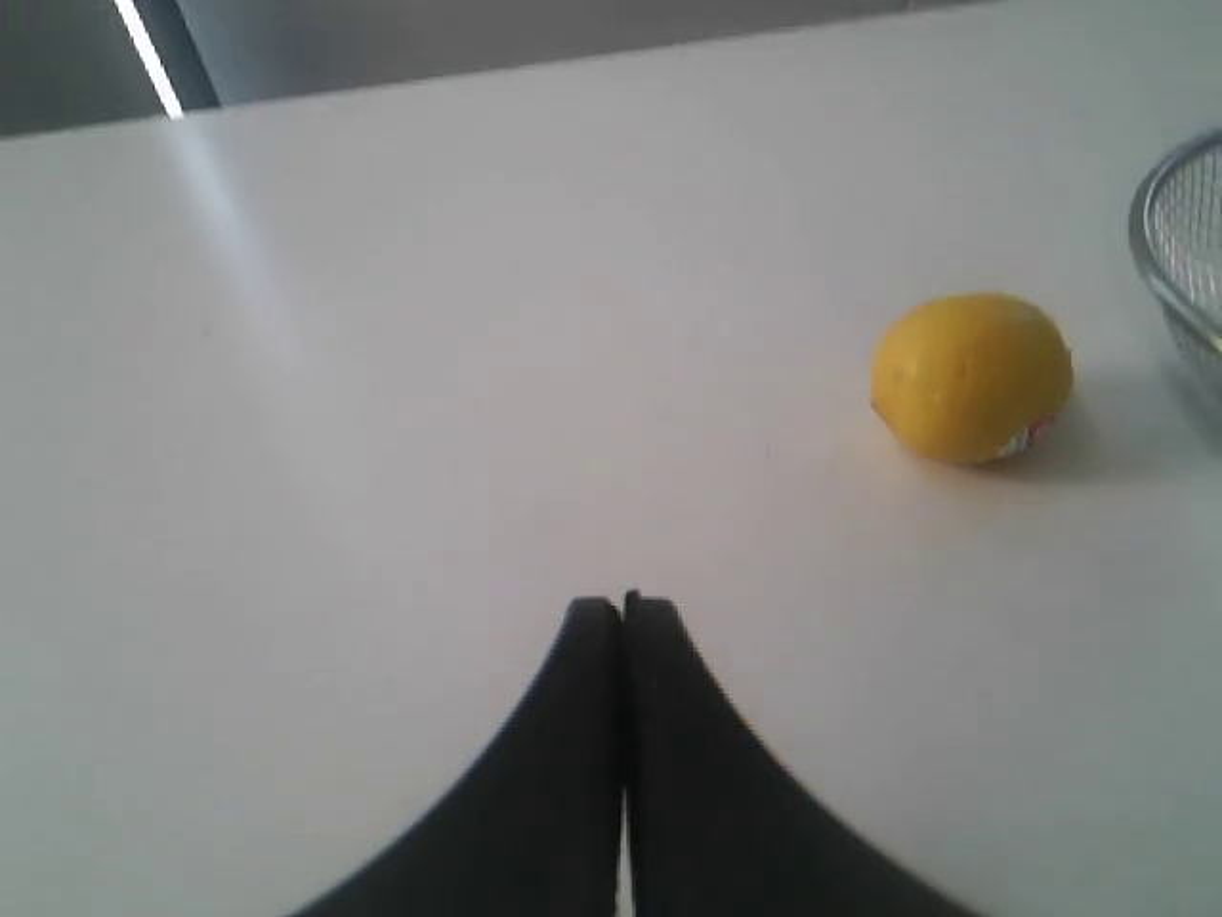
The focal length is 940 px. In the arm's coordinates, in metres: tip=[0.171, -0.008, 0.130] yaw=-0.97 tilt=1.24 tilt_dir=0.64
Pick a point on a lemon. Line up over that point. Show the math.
Lemon: pixel (970, 379)
Spot straight below the gripper: below the picture
Error right in the picture ≈ 0.103 m
Error up in the picture ≈ 0.162 m
Picture right, in the arm's axes = (cos(yaw), sin(yaw)) = (cos(-0.97), sin(-0.97)) = (0.565, -0.825)
Picture up, in the arm's axes = (-sin(yaw), cos(yaw)) = (0.825, 0.565)
Move = error right × picture right + error up × picture up = 0.103 × (0.565, -0.825) + 0.162 × (0.825, 0.565) = (0.192, 0.007) m
New position = tip + move = (0.171, -0.008) + (0.192, 0.007) = (0.363, -0.001) m
Length of the move = √(0.192² + 0.007²) = 0.192 m
Lined up before the move (within 0.02 m)? 0.192 ≥ 0.02, so no
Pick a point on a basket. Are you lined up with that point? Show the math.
Basket: pixel (1182, 247)
Spot straight below the gripper: below the picture
Error right in the picture ≈ 0.201 m
Error up in the picture ≈ 0.238 m
Picture right, in the arm's axes = (cos(yaw), sin(yaw)) = (cos(-0.97), sin(-0.97)) = (0.565, -0.825)
Picture up, in the arm's axes = (-sin(yaw), cos(yaw)) = (0.825, 0.565)
Move = error right × picture right + error up × picture up = 0.201 × (0.565, -0.825) + 0.238 × (0.825, 0.565) = (0.310, -0.031) m
New position = tip + move = (0.171, -0.008) + (0.310, -0.031) = (0.481, -0.039) m
Length of the move = √(0.310² + (-0.031)²) = 0.312 m
Lined up (within 0.02 m)? 0.312 ≥ 0.02, so no
